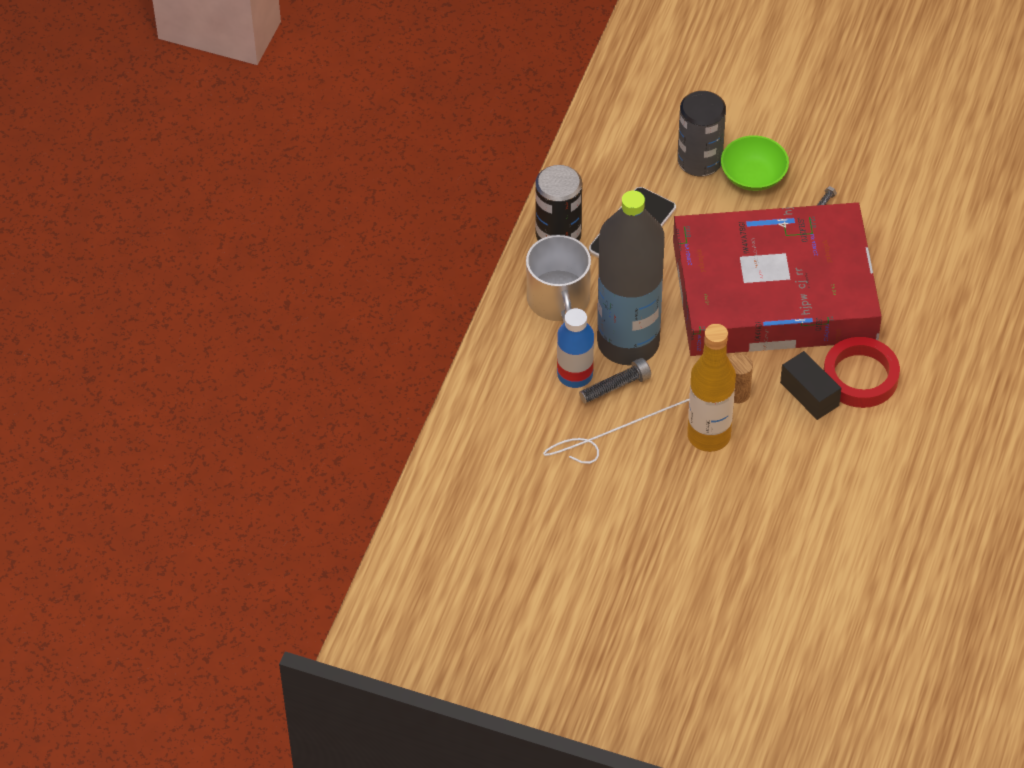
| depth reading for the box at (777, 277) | 14 ft |
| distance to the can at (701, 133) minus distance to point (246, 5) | -4 ft |
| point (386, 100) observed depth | 19 ft |
